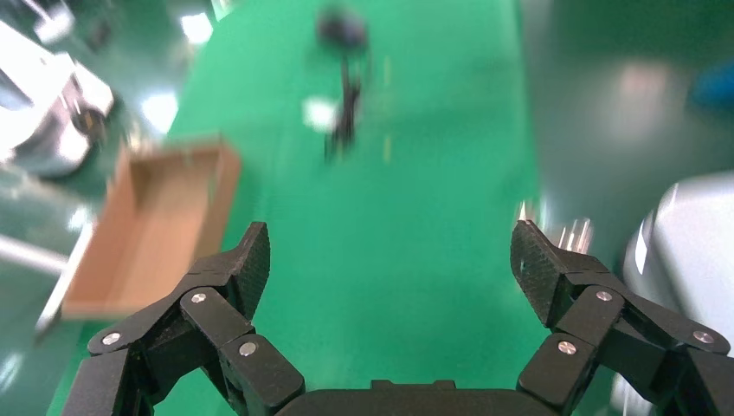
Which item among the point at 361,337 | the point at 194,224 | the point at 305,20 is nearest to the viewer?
the point at 361,337

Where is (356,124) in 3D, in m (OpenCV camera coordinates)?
(-0.016, -0.123, 0.524)

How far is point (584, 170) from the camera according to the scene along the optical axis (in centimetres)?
41.1

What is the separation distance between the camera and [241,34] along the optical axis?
696mm

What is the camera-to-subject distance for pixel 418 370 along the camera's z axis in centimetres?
36.1

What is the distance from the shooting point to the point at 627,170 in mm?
399

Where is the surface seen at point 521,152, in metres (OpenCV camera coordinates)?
(0.180, -0.070, 0.440)

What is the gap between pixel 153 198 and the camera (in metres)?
0.552

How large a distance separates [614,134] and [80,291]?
68.4 cm

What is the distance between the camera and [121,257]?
525 millimetres

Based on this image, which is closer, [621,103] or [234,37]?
[621,103]

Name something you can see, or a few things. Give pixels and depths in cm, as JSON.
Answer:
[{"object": "mouse", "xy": [342, 29], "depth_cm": 60.5}]

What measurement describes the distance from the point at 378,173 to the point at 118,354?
1.325ft

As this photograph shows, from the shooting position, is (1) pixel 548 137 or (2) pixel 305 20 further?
(2) pixel 305 20

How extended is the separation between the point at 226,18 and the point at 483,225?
0.649 metres

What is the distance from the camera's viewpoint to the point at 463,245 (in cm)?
40.7

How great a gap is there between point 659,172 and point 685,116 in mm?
80

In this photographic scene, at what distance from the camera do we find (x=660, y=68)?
1.463 feet
